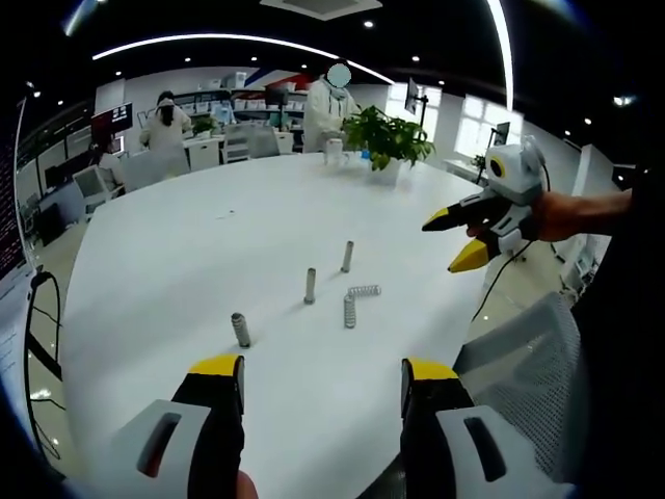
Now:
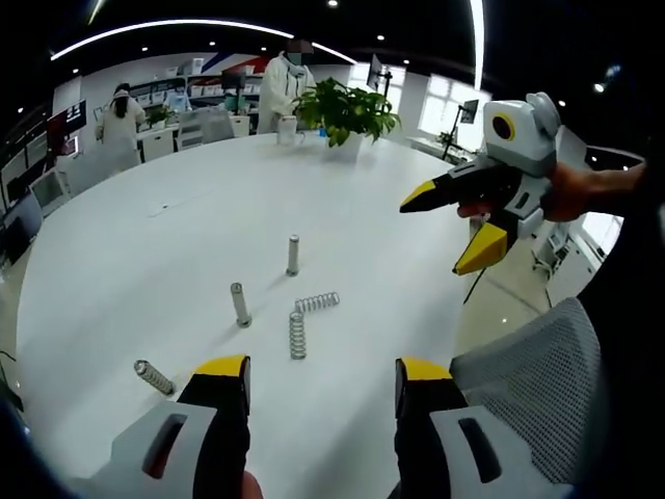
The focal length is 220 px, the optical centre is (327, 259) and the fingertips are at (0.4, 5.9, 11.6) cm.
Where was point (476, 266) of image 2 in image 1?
[463, 267]
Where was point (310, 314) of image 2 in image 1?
[358, 299]
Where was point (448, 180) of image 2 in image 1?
[458, 208]
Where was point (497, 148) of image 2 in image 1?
[495, 183]
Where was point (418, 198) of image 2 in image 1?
[435, 220]
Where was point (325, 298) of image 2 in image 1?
[370, 289]
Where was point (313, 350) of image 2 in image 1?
[359, 326]
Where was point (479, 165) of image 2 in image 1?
[482, 197]
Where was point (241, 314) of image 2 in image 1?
[309, 294]
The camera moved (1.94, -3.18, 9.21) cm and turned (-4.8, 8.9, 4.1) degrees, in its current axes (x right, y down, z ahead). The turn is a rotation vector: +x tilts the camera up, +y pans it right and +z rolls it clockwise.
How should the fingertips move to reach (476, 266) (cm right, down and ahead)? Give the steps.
In image 1: (463, 267)
Lens distortion: too large to triangulate
Depth ≈ 13.3 cm
Right of the camera ≈ 10.8 cm
Down from the camera ≈ 0.5 cm
Offset = (right, down, depth) - fingertips = (10.8, 0.5, 13.3) - (0.4, 5.9, 11.6) = (10.4, -5.4, 1.7) cm
Would closing now pinch that exact spot? no
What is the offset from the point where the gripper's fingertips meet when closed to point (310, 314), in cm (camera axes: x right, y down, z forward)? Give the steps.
In image 1: (358, 299)
Lens distortion: small
Corrected for the turn = (358, 299) rotated by (4.8, -8.9, -4.1) degrees = (326, 279)
Parallax in y = 279 - 314 = -35 px
Pixels from centre = 279 - 259 = 20 px
Depth = (focal length · move down - pixels from centre · move ahead) / parallax = (220 · (-3.18) - 20 · 9.21) / (-35) = (-699.6 - 184.2) / (-35) = -883.8 / (-35) = 25.3 cm
Right of the camera ≈ -2.0 cm
Down from the camera ≈ 6.5 cm
Offset = (right, down, depth) - fingertips = (-2.0, 6.5, 25.3) - (0.4, 5.9, 11.6) = (-2.4, 0.6, 13.7) cm
Would closing now pinch that exact spot? no
